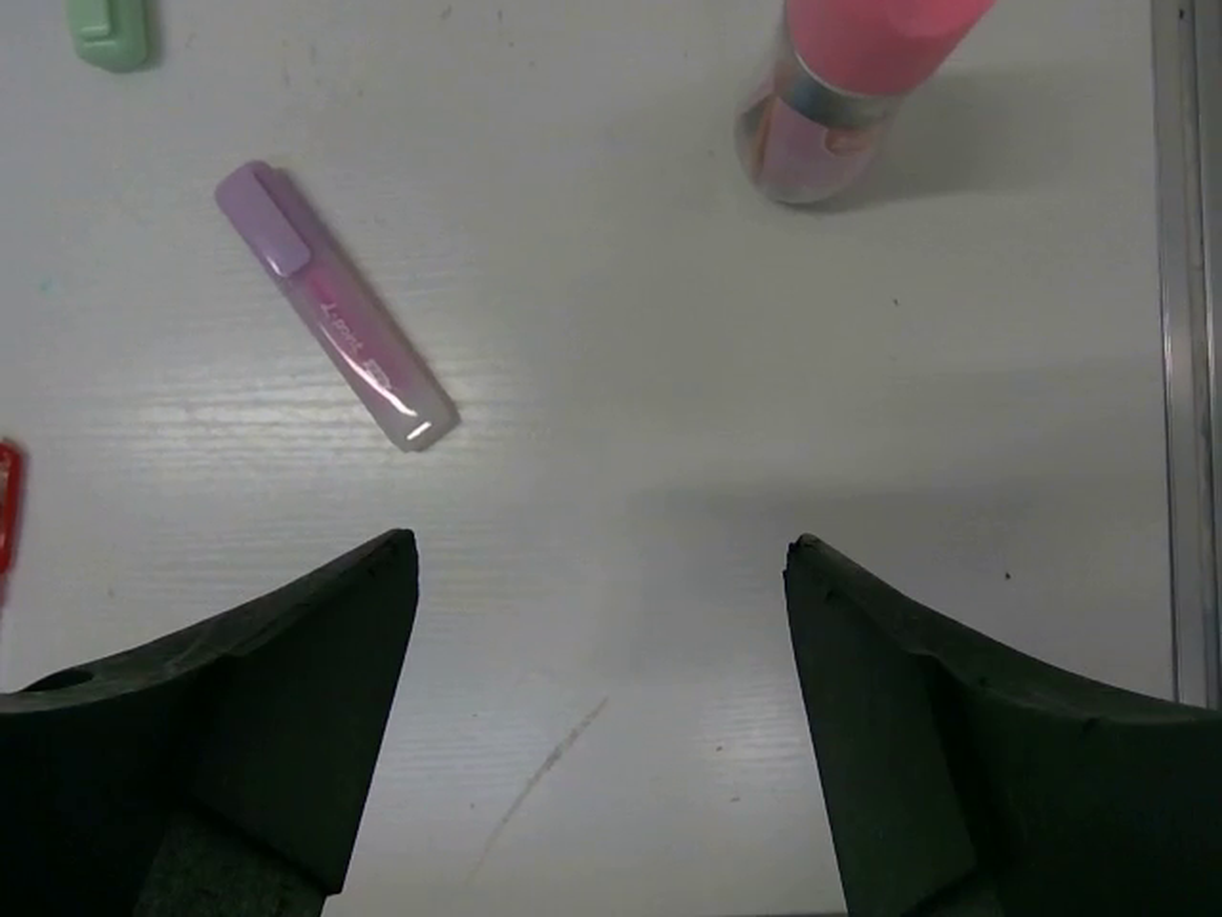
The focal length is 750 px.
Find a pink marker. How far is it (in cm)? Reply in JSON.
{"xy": [260, 201], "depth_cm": 26.2}
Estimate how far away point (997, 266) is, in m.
0.269
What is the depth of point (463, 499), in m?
0.278
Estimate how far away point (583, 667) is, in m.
0.280
